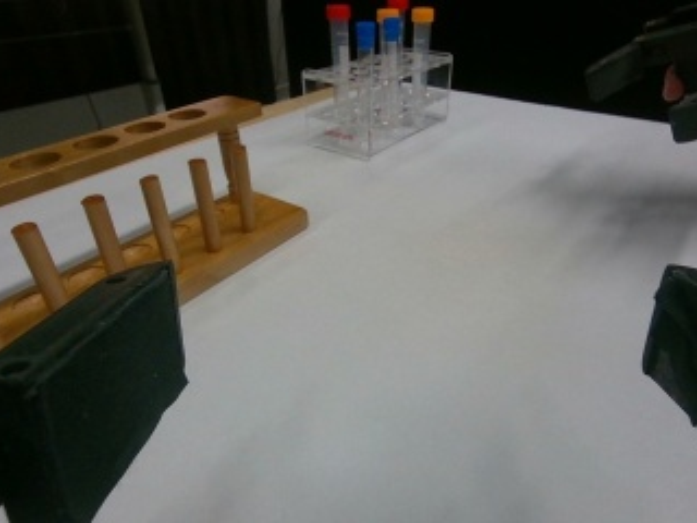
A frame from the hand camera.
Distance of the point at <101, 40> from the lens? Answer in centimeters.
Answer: 166.8 centimeters
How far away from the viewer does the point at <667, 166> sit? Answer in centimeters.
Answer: 42.1 centimeters
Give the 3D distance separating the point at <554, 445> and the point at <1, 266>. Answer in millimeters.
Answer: 347 millimeters
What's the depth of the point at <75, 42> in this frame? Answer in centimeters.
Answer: 161.4 centimeters
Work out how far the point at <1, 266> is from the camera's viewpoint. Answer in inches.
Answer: 12.6 inches
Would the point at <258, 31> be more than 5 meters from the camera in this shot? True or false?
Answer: False
